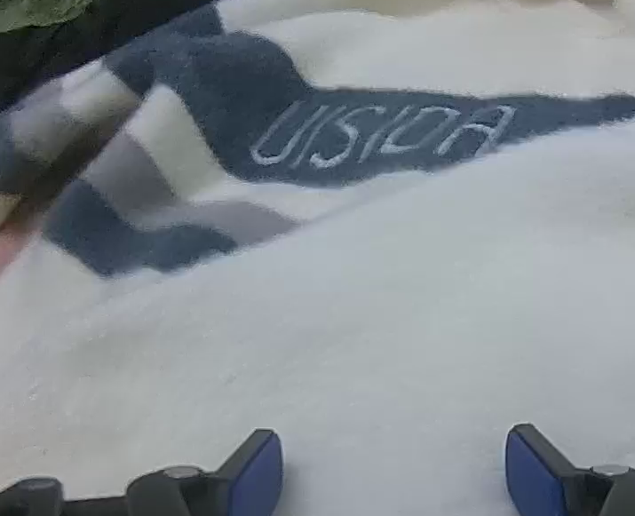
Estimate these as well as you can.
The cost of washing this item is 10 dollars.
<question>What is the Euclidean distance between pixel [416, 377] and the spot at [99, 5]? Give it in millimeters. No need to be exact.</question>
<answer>~514 millimetres.</answer>
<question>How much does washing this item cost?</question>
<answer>Washing this item costs 10 dollars.</answer>
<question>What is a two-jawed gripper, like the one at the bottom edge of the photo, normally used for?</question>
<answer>It is normally used for grasping and holding objects.</answer>
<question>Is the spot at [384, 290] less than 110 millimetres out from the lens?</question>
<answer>Nope.</answer>
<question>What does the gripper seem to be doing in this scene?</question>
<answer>It seems to be reaching toward a soft fabric item to handle it.</answer>
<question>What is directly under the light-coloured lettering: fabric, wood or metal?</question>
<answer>Fabric</answer>
